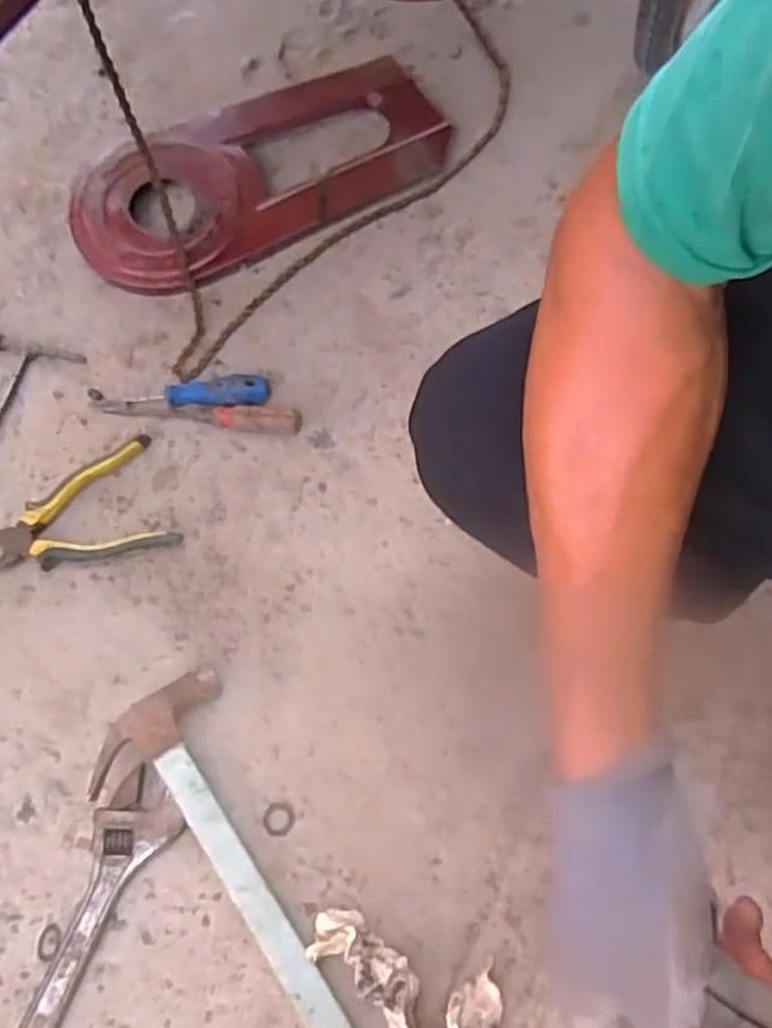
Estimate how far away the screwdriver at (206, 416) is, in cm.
71.9
